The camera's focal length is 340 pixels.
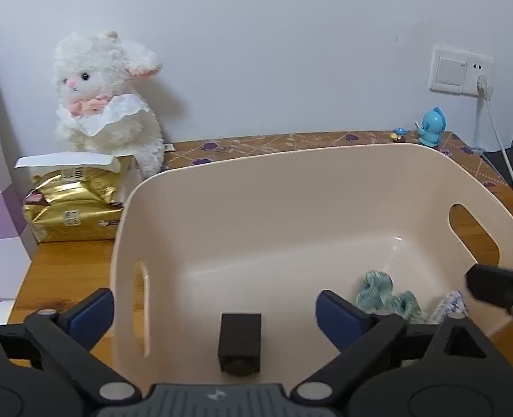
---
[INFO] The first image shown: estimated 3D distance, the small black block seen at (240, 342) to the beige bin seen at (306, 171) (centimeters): 15.8
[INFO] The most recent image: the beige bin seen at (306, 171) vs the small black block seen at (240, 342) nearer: small black block
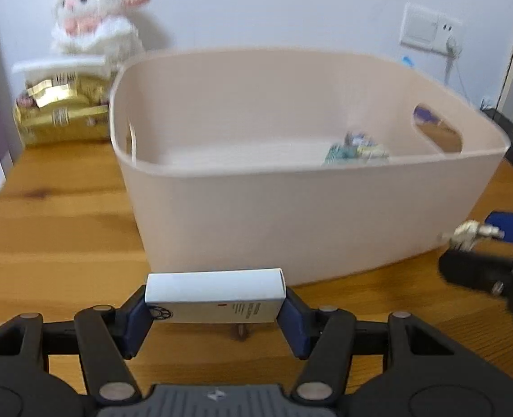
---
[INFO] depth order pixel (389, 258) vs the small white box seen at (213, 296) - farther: pixel (389, 258)
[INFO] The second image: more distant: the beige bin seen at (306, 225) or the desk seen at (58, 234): desk
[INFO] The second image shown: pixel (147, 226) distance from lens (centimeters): 17.1
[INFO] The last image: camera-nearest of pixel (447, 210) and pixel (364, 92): pixel (447, 210)
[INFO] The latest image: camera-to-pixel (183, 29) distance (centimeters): 51.0
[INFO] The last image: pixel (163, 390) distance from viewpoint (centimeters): 5.8
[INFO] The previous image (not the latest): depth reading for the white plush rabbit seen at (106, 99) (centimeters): 38.8
